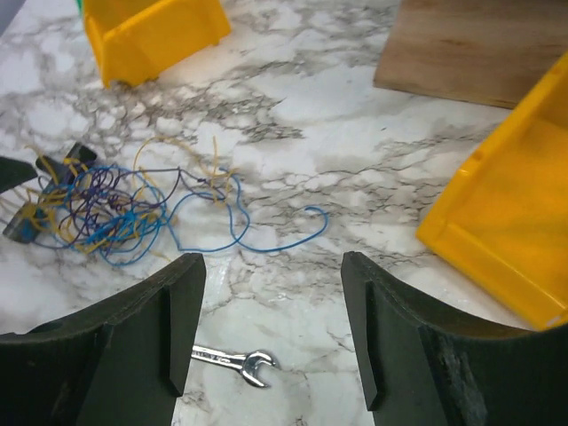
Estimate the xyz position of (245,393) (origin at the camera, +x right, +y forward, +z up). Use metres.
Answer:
(-0.034, 0.287, -0.148)

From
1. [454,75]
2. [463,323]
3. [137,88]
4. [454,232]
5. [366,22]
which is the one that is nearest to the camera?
[463,323]

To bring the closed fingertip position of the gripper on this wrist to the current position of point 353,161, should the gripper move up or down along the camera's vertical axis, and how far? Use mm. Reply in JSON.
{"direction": "up", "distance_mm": 71}

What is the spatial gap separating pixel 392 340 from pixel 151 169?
0.37m

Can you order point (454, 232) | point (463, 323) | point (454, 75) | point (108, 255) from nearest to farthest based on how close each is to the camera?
point (463, 323) < point (454, 232) < point (454, 75) < point (108, 255)

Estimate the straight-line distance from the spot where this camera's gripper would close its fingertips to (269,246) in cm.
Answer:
18.0

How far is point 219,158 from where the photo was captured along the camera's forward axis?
14.85 inches

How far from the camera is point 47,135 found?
1.480 ft

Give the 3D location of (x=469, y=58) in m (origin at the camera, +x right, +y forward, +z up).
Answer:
(0.180, 0.340, 0.154)

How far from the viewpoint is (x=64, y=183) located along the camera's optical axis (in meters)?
0.39

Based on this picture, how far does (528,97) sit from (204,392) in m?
0.34

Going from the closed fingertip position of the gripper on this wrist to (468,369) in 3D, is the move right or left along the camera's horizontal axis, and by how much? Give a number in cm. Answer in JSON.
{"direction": "right", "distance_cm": 3.2}

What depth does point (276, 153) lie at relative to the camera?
14.30 inches

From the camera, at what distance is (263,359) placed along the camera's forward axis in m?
0.29

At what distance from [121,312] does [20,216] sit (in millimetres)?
383

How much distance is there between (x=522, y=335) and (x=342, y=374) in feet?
0.86

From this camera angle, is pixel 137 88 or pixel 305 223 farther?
pixel 137 88

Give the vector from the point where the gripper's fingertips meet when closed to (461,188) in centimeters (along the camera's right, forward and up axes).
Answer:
(12.7, 9.0, 3.8)

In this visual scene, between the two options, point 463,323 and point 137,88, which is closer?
point 463,323

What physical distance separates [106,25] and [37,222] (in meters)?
0.28

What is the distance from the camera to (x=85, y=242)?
14.44 inches

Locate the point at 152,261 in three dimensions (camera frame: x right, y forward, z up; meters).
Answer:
(-0.135, 0.351, -0.047)

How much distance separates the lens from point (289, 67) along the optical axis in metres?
0.40

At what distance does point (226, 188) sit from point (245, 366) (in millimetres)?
172

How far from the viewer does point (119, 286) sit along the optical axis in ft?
1.15

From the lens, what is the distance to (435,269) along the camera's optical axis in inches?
11.39

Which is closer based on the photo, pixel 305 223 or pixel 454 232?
pixel 454 232
